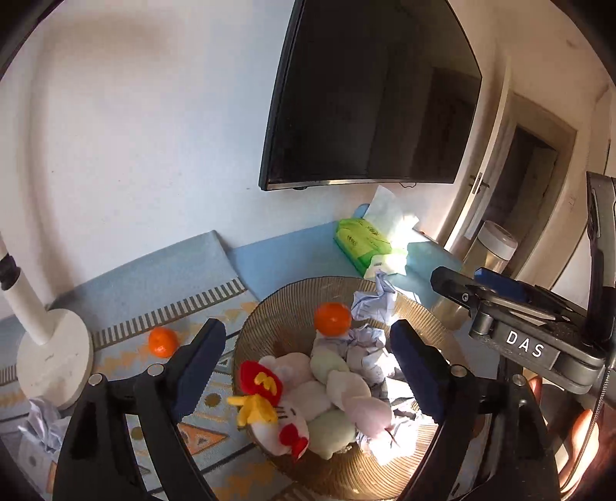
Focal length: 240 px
### Which one's further back, the spot at [317, 377] or the wide ribbed bowl @ [292, 296]?
the wide ribbed bowl @ [292, 296]

### I'd like the distance from the camera to the spot at [174, 220].
~0.304 m

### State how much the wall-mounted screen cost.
Can't tell from the photo.

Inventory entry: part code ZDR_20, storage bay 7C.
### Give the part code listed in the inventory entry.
The part code is ZDR_20.

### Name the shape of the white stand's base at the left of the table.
The base is a round, flat disc.

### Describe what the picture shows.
A black gripper reaches over a table with a patterned cloth and a bowl holding soft toys, crumpled paper and an orange ball-like object, with a dark screen on the white wall behind.

